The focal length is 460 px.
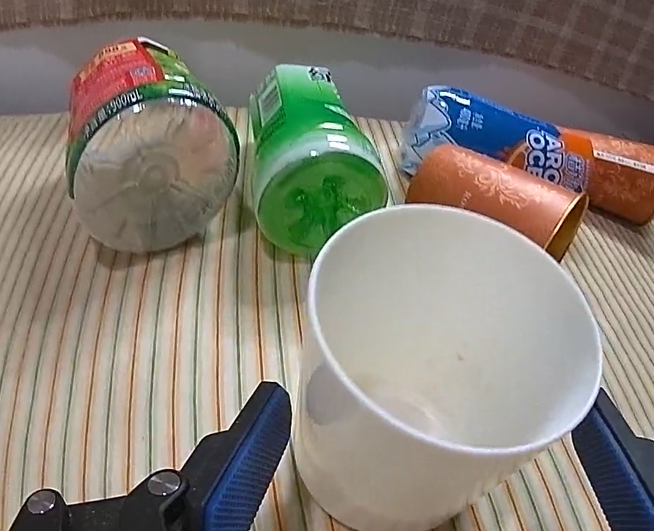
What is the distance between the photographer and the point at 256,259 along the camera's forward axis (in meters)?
0.231

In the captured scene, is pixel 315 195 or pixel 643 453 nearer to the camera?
pixel 643 453

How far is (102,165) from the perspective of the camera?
0.569 ft

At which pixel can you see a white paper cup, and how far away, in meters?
(448,368), 0.146 meters

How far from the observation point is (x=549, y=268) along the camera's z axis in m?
0.115

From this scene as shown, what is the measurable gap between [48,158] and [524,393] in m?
0.304

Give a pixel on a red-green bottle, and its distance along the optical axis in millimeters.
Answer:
[150, 159], 185 millimeters

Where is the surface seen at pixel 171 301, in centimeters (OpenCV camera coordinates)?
(-7.2, 1.6, 20.4)

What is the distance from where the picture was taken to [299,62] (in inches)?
13.86

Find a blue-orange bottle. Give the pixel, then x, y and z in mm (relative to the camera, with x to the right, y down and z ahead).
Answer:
(500, 137), at (105, -81, 263)

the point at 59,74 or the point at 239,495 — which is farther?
the point at 59,74

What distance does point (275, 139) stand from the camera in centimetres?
21.6

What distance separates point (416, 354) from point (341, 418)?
0.062m

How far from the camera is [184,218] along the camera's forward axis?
8.48 inches

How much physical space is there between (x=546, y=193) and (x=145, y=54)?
0.213m

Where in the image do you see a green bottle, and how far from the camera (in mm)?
(314, 167), 200 mm

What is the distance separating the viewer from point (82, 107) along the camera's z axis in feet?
0.600

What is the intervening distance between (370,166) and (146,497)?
0.168 m

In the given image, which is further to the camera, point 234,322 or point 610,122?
point 610,122

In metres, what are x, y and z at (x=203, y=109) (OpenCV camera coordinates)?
(-0.054, -0.065, 0.184)

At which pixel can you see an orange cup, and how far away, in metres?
(500, 189), 0.211 metres

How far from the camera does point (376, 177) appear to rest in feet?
0.689
